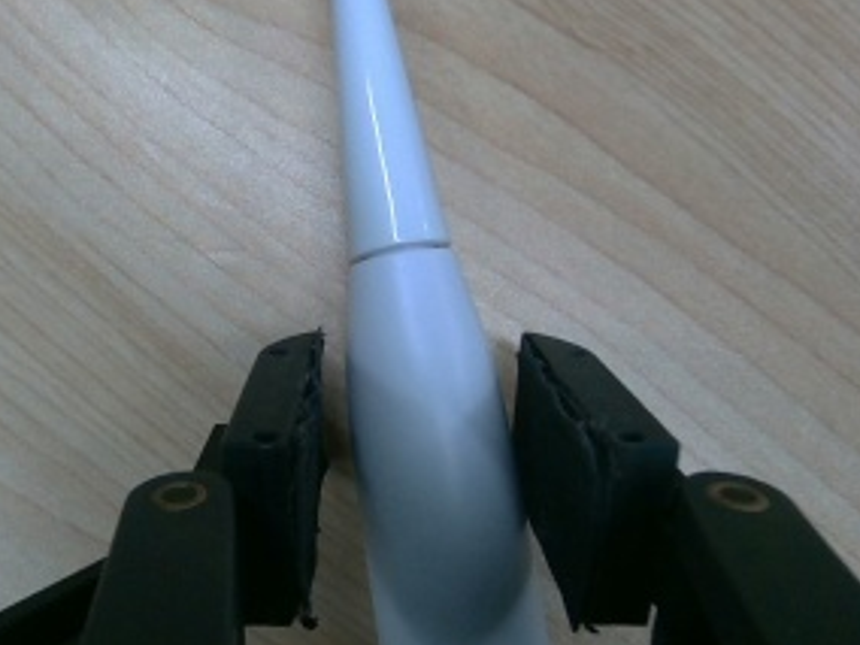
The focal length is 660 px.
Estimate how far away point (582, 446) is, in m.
0.07
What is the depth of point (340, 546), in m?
0.11
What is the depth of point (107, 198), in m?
0.11
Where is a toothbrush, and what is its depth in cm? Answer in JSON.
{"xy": [449, 555], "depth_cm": 7.9}
